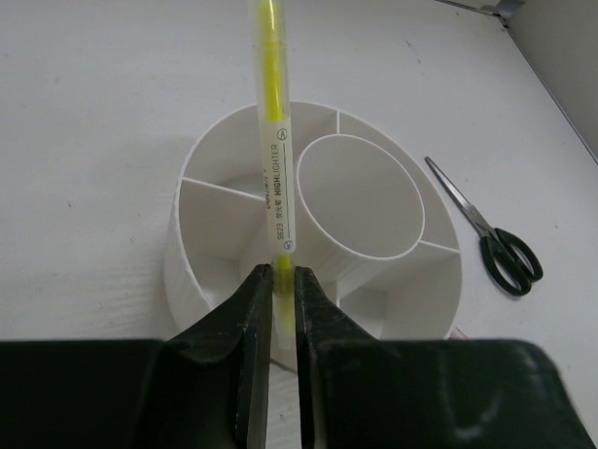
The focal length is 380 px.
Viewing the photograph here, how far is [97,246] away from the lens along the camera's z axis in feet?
0.730

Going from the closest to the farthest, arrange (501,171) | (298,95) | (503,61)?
(298,95) → (501,171) → (503,61)

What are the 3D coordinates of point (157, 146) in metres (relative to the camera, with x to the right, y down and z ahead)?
(-0.100, -0.055, 0.270)

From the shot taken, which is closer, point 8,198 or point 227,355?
point 227,355

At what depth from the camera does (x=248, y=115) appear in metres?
0.196

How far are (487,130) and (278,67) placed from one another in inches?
16.88

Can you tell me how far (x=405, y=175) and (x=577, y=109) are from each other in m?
0.625

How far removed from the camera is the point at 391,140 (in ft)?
0.723

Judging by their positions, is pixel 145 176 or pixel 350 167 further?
pixel 145 176

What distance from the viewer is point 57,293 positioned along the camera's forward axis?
7.98 inches

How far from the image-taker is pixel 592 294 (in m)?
0.385

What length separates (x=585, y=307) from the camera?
1.215ft

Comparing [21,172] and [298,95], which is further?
[298,95]

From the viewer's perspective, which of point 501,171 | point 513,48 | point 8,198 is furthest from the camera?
point 513,48

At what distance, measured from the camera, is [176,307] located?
178 millimetres

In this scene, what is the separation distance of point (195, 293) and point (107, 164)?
0.153 meters

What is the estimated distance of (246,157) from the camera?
226 millimetres

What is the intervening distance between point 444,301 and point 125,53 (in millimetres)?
292

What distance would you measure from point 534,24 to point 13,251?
83.3 cm

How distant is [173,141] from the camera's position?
0.910ft

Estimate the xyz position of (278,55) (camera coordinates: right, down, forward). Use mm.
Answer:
(-6, -46, 104)

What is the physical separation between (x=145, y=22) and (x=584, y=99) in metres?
0.659

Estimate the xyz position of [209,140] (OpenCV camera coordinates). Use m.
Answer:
(-0.042, -0.039, 0.179)
